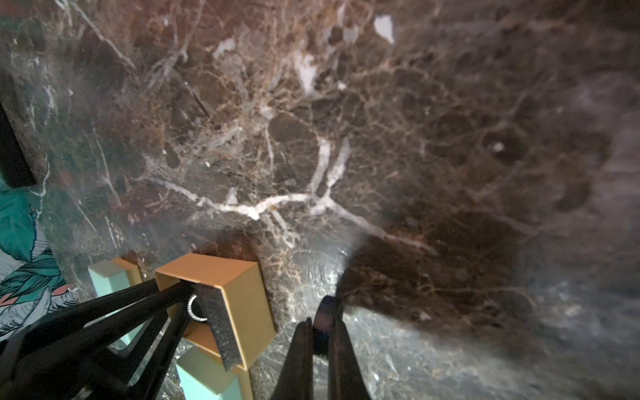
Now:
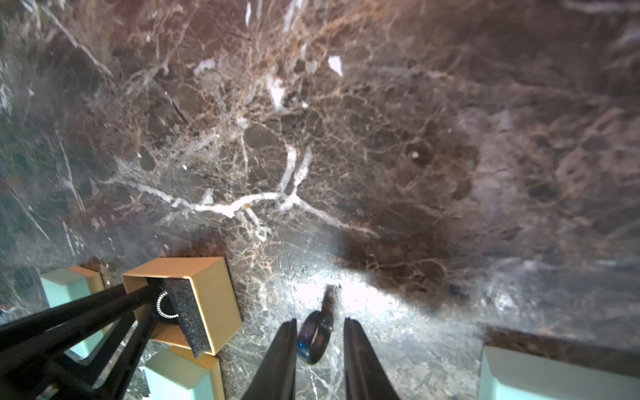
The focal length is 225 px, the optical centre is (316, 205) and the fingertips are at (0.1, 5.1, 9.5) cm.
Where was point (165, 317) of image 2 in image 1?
[196, 320]
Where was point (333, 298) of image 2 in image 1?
[373, 319]
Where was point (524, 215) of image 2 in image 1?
out of view
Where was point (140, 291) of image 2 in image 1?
[172, 288]
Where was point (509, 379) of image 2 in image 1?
out of view
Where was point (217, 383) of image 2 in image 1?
[246, 388]
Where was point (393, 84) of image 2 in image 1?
[470, 47]
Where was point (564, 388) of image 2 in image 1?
out of view
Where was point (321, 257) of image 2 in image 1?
[359, 271]
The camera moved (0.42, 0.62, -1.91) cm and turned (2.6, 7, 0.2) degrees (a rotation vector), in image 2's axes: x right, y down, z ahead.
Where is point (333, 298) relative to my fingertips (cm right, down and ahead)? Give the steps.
In image 1: (373, 319)
Lens distortion: small
Corrected for the turn = (373, 319) rotated by (-2.6, -7, -0.2) degrees = (346, 329)
Shift in y = 329 − 298 = 31 px
Pixels from centre = 329 − 205 = 124 px
Depth = (focal length × move down − pixels from centre × move ahead) / shift = (225 × 0.62 − 124 × (-1.91)) / 31 = (139.5 − (-236.84)) / 31 = 376.34 / 31 = 12.1 cm
Right of the camera ≈ 0.9 cm
Down from the camera ≈ 4.7 cm
Offset = (right, down, depth) − fingertips = (0.9, 4.7, 12.1) − (0.1, 5.1, 9.5) = (0.8, -0.4, 2.6) cm
Would the fingertips close on that exact spot? no
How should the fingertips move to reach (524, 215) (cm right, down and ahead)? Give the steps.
In image 1: out of view, so can't triangulate
Estimated depth ≈ 8.0 cm
Right of the camera = (x − centre x) × depth / focal length = (524 − 316) × 8.0 / 225 = 7.4 cm
Down from the camera = (y − centre y) × depth / focal length = (215 − 205) × 8.0 / 225 = 0.4 cm
Offset = (right, down, depth) − fingertips = (7.4, 0.4, 8.0) − (0.1, 5.1, 9.5) = (7.3, -4.7, -1.5) cm
Would the fingertips close on that exact spot? no
